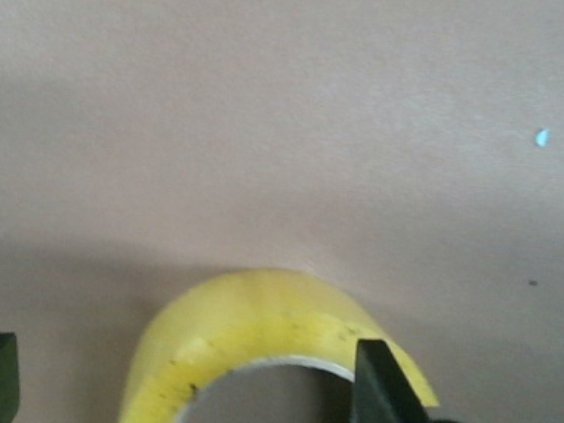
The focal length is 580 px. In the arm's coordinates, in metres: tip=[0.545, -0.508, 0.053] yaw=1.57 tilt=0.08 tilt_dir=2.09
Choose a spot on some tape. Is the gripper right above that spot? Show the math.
Tape: at (249, 330)
Spot straight below the gripper: (187, 353)
Error right in the image ≈ 0.019 m
Error up in the image ≈ 0.007 m
Image right, in the arm's axes = (cos(yaw), sin(yaw)) = (cos(1.57), sin(1.57)) = (0.001, 1.000)
Image up, in the arm's axes = (-sin(yaw), cos(yaw)) = (-1.000, 0.001)
Move = error right * image right + error up * image up = 0.019 * (0.001, 1.000) + 0.007 * (-1.000, 0.001) = (-0.007, 0.019) m
New position = tip + move = (0.545, -0.508) + (-0.007, 0.019) = (0.538, -0.489) m
Length of the move = sqrt((-0.007)^2 + 0.019^2) = 0.02025 m
Lined up (within 0.02 m)? 0.02025 >= 0.02, so no
